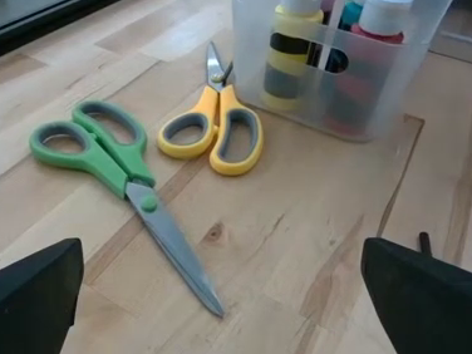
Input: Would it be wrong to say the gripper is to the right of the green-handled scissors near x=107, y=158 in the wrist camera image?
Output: No.
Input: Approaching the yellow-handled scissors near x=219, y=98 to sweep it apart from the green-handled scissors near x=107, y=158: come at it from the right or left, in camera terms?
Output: Left.
